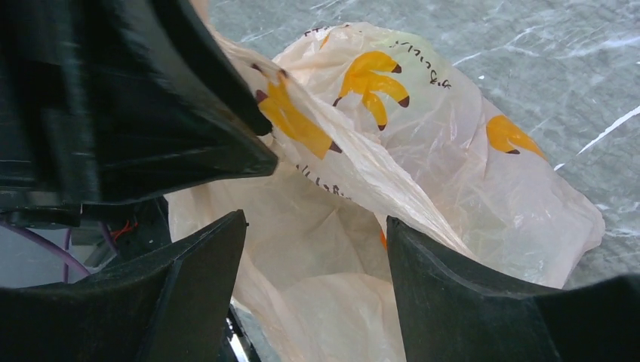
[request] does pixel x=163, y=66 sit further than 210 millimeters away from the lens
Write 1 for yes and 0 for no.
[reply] 0
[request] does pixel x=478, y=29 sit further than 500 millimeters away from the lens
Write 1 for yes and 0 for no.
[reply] 0
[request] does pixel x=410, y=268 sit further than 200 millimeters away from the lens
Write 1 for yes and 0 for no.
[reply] 0
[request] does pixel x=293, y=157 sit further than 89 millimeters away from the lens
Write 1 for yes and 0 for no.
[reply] 1
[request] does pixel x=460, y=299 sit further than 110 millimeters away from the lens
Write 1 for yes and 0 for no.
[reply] 0
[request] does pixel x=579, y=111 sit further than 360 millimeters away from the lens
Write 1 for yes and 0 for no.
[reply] 0
